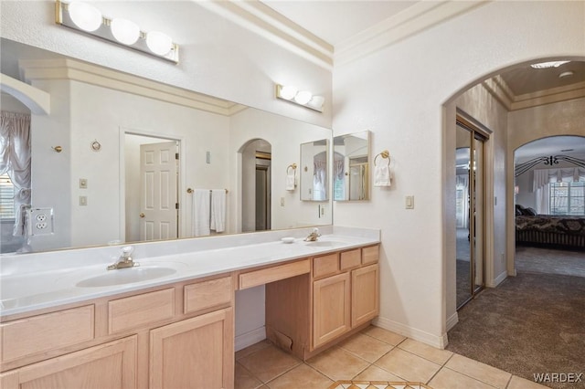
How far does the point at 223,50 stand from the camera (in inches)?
82.2

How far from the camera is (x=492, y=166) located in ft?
12.0

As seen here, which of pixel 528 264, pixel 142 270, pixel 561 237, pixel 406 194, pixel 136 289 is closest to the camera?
pixel 136 289

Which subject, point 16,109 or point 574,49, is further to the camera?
point 574,49

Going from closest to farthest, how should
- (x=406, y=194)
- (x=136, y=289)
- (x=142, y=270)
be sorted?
(x=136, y=289) → (x=142, y=270) → (x=406, y=194)

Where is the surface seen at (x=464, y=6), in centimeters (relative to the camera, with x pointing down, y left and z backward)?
(-141, -129, -204)

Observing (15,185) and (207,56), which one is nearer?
(15,185)

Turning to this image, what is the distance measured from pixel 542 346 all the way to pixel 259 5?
11.7 feet

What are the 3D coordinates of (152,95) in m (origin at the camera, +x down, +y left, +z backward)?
(-0.66, 0.93, -1.80)

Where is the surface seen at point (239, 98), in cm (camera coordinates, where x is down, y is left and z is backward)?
(-78, 43, -220)

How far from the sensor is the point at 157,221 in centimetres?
183

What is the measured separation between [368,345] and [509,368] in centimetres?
96

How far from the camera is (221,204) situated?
2.16 m

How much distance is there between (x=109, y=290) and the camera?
114 cm

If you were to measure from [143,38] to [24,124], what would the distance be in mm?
818

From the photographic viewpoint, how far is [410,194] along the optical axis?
2.35 m

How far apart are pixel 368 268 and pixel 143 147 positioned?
2.04 m

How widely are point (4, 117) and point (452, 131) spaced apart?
10.2 feet

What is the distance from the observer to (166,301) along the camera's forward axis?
4.34 ft

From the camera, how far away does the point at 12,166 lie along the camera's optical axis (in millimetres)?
1361

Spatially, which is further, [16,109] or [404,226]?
[404,226]

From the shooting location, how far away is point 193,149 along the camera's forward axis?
2.01m

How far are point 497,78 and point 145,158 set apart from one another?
404 centimetres
